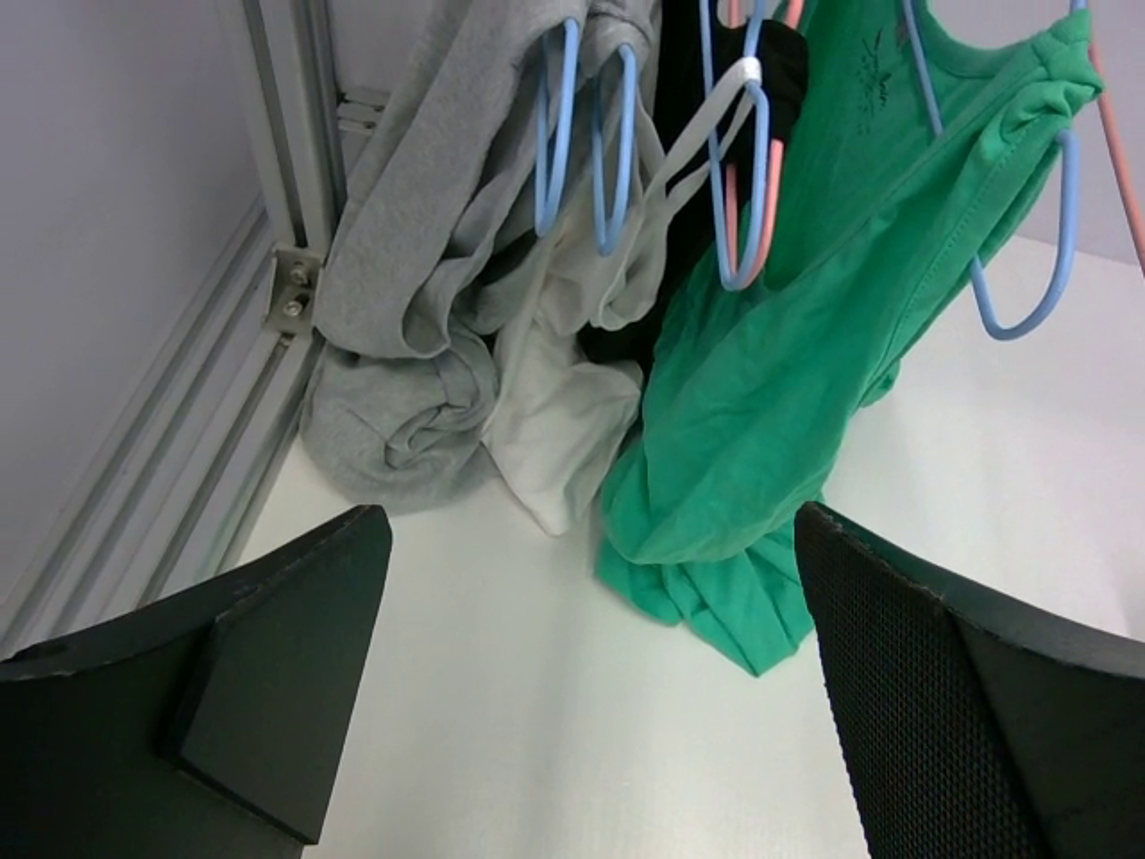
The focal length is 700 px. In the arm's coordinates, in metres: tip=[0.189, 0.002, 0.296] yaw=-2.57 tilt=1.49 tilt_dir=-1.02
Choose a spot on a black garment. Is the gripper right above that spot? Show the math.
Black garment: pixel (780, 45)
Spot straight below the gripper: (491, 761)
Error right in the picture ≈ 0.059 m
Error up in the picture ≈ 0.163 m
Picture right, in the arm's axes = (cos(yaw), sin(yaw)) = (cos(-2.57), sin(-2.57)) = (-0.841, -0.541)
Picture up, in the arm's axes = (-sin(yaw), cos(yaw)) = (0.541, -0.841)
Move = error right · picture right + error up · picture up = 0.059 · (-0.841, -0.541) + 0.163 · (0.541, -0.841) = (0.039, -0.169) m
Goal = tip + move = (0.189, 0.002) + (0.039, -0.169) = (0.228, -0.167) m
Length of the move = √(0.039² + (-0.169)²) = 0.173 m
Lined up (within 0.02 m)? 0.173 ≥ 0.02, so no
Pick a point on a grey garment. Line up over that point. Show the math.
Grey garment: pixel (390, 428)
Spot straight below the gripper: (491, 761)
Error right in the picture ≈ -0.079 m
Error up in the picture ≈ 0.177 m
Picture right, in the arm's axes = (cos(yaw), sin(yaw)) = (cos(-2.57), sin(-2.57)) = (-0.841, -0.541)
Picture up, in the arm's axes = (-sin(yaw), cos(yaw)) = (0.541, -0.841)
Move = error right · picture right + error up · picture up = -0.079 · (-0.841, -0.541) + 0.177 · (0.541, -0.841) = (0.162, -0.106) m
Goal = tip + move = (0.189, 0.002) + (0.162, -0.106) = (0.351, -0.104) m
Length of the move = √(0.162² + (-0.106)²) = 0.194 m
Already lined up (within 0.02 m)? 0.194 ≥ 0.02, so no
